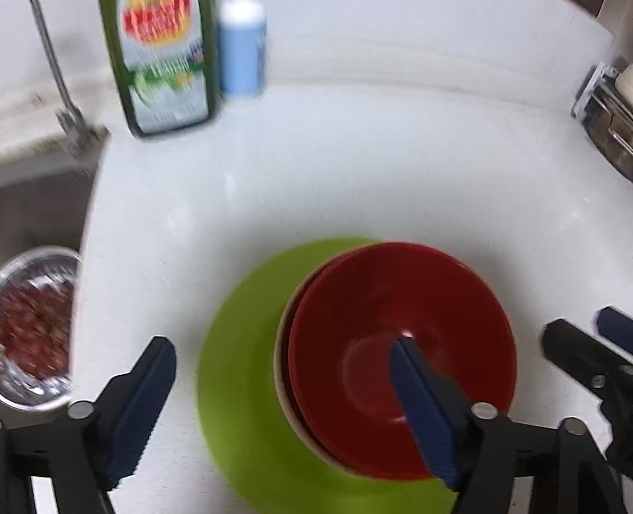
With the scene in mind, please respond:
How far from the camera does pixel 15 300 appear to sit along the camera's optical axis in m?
0.323

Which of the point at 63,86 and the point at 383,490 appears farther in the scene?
the point at 63,86

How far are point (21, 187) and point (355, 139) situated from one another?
0.420 meters

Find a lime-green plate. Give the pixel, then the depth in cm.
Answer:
(242, 376), 20.1 cm

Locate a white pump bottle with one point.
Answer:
(242,39)

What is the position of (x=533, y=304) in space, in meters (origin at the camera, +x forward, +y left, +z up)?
(0.290, -0.215, -0.046)

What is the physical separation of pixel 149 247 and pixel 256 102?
236 millimetres

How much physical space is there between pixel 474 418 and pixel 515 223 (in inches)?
13.43

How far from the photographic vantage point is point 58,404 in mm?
304

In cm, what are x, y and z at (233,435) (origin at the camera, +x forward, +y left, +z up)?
(18.0, 4.7, -10.5)

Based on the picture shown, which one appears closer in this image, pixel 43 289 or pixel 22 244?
pixel 43 289

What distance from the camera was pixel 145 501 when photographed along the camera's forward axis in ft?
0.529

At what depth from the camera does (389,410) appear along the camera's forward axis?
181 millimetres

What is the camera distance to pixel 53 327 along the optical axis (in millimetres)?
329

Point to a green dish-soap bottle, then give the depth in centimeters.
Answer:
(163, 33), 23.8 centimeters

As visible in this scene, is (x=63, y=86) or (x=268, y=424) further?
(x=63, y=86)

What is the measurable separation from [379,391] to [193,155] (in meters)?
0.283

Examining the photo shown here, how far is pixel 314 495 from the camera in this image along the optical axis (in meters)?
0.170

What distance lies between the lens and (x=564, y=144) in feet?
1.619

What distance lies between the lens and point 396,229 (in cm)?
31.2

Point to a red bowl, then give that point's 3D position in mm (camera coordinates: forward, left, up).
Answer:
[361,338], at (195, -27, -47)
